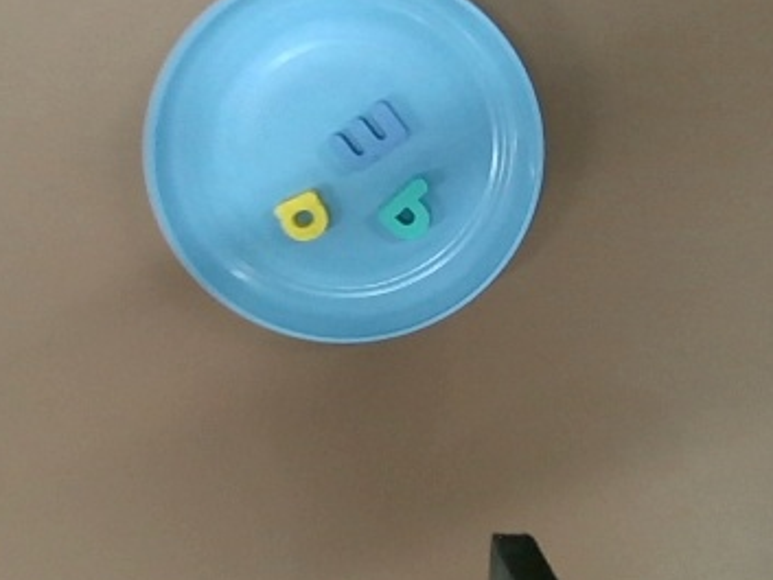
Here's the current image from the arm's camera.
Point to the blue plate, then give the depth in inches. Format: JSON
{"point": [248, 93], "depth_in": 17.0}
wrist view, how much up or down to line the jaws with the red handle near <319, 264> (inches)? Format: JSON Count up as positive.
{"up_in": null}
